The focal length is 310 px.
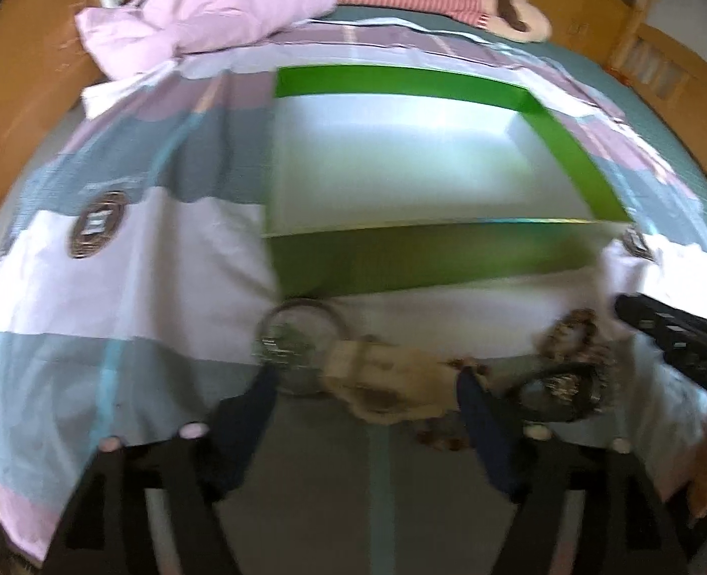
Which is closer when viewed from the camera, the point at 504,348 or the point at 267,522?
the point at 267,522

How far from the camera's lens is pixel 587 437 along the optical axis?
0.517ft

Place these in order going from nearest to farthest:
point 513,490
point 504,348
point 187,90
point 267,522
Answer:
1. point 513,490
2. point 267,522
3. point 504,348
4. point 187,90

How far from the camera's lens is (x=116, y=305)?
0.18 meters

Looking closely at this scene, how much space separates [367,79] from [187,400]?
11.77 inches

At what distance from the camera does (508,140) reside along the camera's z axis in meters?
0.30

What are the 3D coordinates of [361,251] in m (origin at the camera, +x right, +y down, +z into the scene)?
(0.004, -0.018, 0.155)

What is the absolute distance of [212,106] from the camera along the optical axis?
0.30 metres

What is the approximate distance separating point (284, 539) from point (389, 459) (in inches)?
3.06

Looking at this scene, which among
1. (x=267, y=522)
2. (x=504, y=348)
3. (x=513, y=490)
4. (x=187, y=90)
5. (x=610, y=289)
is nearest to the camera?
(x=513, y=490)

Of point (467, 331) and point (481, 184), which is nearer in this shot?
point (467, 331)

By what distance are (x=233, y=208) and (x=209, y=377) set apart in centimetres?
13.1

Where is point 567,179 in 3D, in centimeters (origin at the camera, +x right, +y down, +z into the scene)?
(20.8, -10.7, 23.6)

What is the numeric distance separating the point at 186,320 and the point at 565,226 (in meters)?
0.25

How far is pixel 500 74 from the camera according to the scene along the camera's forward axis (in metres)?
0.43

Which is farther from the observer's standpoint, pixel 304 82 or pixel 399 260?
pixel 304 82

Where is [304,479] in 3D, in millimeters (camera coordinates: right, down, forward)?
(-28, 105, 144)

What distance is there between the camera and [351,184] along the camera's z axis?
0.25m

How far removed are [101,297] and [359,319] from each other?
0.667 feet

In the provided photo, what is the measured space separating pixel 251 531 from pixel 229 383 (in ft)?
0.30

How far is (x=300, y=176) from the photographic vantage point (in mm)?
246

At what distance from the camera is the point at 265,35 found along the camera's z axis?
42.9 cm

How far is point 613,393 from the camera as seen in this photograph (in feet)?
0.57
